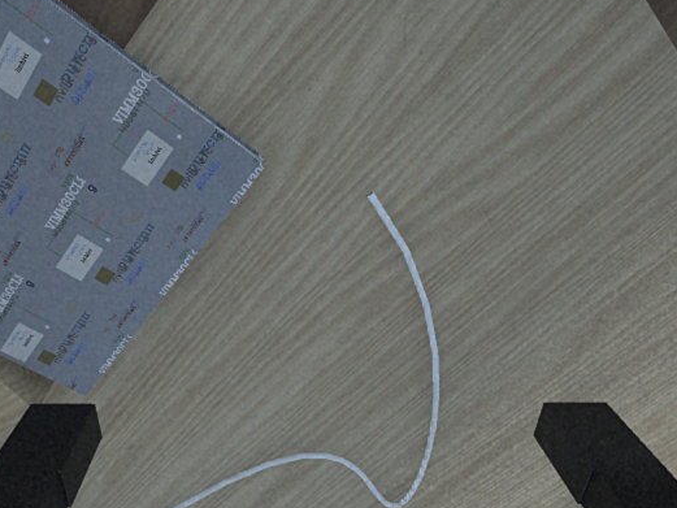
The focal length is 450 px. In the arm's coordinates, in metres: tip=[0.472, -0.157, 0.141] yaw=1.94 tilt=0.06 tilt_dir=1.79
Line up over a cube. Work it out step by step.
Cube: at (3, 393)
Where the gripper would land: (284, 235)
Gap right in the picture ~ -0.127 m
Gap up in the picture ~ -0.062 m
Picture right, in the arm's axes = (cos(yaw), sin(yaw)) = (cos(1.94), sin(1.94)) = (-0.361, 0.933)
Picture up, in the arm's axes = (-sin(yaw), cos(yaw)) = (-0.933, -0.361)
Move = gap right * picture right + gap up * picture up = -0.127 * (-0.361, 0.933) + (-0.062) * (-0.933, -0.361) = (0.104, -0.096) m
Target = tip + move = (0.472, -0.157) + (0.104, -0.096) = (0.576, -0.253) m
Length of the move = sqrt(0.104**2 + (-0.096)**2) = 0.142 m
Lined up before the move (within 0.02 m)? 0.142 >= 0.02, so no
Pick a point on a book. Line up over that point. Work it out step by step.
Book: at (26, 163)
Where the gripper would land: (284, 235)
Gap right in the picture ~ -0.098 m
Gap up in the picture ~ 0.039 m
Picture right, in the arm's axes = (cos(yaw), sin(yaw)) = (cos(1.94), sin(1.94)) = (-0.361, 0.933)
Picture up, in the arm's axes = (-sin(yaw), cos(yaw)) = (-0.933, -0.361)
Move = gap right * picture right + gap up * picture up = -0.098 * (-0.361, 0.933) + 0.039 * (-0.933, -0.361) = (-0.001, -0.106) m
Target = tip + move = (0.472, -0.157) + (-0.001, -0.106) = (0.471, -0.263) m
Length of the move = sqrt((-0.001)**2 + (-0.106)**2) = 0.106 m
Lined up before the move (within 0.02 m)? 0.106 >= 0.02, so no
